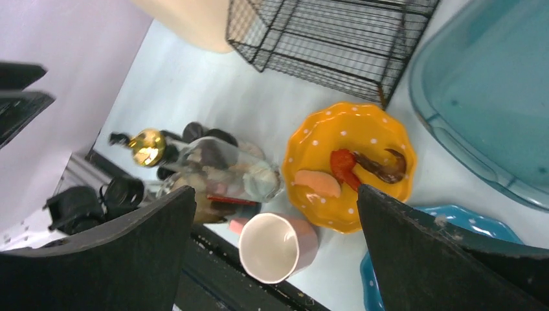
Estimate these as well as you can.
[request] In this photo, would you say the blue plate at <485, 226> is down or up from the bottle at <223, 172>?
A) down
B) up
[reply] A
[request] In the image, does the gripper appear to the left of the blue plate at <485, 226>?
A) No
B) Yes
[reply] B
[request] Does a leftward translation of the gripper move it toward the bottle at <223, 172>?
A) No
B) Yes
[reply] B
